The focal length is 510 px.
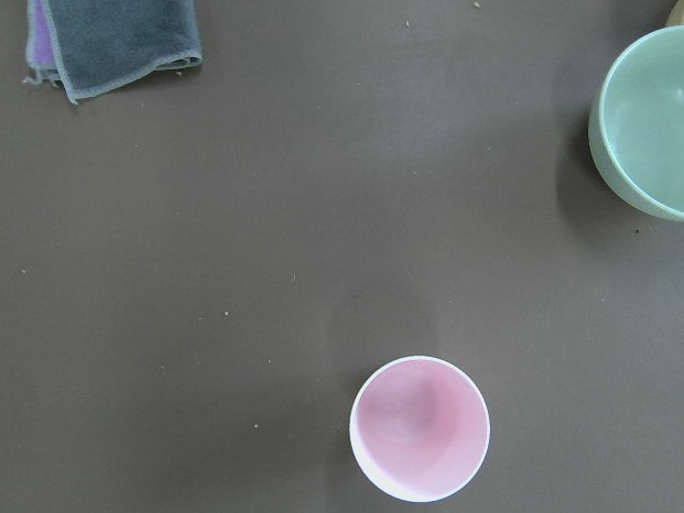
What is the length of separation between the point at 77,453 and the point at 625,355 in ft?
1.288

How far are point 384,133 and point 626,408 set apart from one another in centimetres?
26.3

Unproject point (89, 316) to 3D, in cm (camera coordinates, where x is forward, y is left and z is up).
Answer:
(36.7, 18.2, -4.3)

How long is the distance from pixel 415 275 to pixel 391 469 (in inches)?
5.25

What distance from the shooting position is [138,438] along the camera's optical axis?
356 millimetres

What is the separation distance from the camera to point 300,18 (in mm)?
398

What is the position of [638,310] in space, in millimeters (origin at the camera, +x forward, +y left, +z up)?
(368, -214, -40)

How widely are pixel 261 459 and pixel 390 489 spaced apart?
0.116 metres

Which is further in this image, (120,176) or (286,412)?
(120,176)

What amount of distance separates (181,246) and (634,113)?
347 millimetres

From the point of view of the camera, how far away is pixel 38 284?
14.58 inches

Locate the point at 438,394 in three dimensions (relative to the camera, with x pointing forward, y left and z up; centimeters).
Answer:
(35.0, -6.7, -9.5)

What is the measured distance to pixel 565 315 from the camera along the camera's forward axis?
36.7 centimetres

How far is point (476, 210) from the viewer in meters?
0.378

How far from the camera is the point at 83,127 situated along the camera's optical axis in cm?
38.6

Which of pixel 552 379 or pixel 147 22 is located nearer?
pixel 552 379

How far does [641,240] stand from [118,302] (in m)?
0.385

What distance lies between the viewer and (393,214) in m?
0.378

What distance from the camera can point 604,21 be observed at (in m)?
0.398

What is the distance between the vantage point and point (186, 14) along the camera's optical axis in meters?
0.386

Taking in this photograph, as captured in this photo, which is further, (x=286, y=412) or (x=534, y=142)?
(x=534, y=142)
